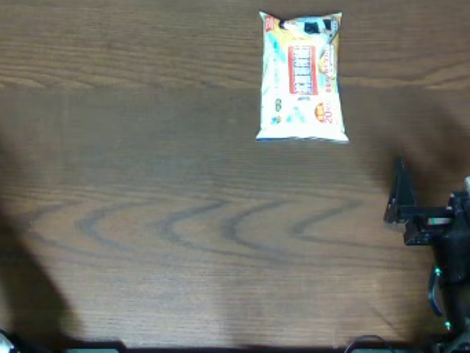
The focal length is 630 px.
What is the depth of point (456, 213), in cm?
69.6
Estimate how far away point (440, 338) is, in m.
0.709
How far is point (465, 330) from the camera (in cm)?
65.7
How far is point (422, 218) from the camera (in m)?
0.695
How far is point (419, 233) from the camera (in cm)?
70.5
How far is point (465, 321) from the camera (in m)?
0.657
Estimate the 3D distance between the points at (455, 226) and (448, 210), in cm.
1.9
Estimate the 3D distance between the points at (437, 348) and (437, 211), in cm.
14.5
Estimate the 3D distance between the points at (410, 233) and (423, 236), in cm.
2.2
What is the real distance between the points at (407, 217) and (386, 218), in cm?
3.6
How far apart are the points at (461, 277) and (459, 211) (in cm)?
7.2
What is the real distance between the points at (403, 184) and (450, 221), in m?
0.065
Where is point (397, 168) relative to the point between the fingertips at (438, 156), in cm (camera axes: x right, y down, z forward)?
-5.3, 1.4, -0.8
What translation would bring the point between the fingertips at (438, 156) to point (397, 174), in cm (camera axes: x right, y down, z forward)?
-5.1, 2.1, -0.4
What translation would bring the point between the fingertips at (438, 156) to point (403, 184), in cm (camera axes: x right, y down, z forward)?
-5.6, 3.0, -3.9
